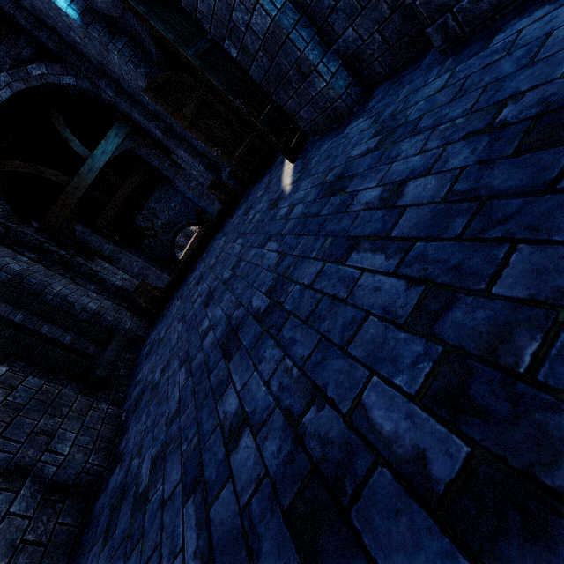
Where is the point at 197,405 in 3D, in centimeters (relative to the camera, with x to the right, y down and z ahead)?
(-60, 88, 200)

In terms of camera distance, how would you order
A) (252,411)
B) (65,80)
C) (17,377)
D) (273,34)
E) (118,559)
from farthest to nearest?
(65,80)
(17,377)
(273,34)
(118,559)
(252,411)

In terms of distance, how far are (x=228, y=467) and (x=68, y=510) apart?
7.68 feet

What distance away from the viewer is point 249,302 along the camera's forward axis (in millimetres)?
2344

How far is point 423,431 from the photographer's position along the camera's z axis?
752mm

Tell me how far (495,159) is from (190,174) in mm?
15392

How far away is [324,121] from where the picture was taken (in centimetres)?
344

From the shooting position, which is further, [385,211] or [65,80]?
[65,80]

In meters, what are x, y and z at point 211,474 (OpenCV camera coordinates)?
(-0.35, 0.96, 1.40)

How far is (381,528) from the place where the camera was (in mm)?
704

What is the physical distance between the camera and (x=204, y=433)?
170 cm

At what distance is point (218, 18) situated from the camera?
2992 millimetres

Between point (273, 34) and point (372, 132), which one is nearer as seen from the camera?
point (372, 132)

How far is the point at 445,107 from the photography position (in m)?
1.62

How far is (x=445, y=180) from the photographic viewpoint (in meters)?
1.26

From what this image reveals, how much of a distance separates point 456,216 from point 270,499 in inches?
49.8

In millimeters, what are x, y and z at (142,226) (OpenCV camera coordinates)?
(-8451, -3386, 17062)

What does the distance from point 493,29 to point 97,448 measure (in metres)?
4.68

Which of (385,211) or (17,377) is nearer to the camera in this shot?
(385,211)

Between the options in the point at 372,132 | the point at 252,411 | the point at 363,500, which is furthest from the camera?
the point at 372,132

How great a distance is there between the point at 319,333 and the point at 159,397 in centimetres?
228

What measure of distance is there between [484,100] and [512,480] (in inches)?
62.8

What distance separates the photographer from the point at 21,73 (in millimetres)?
7168
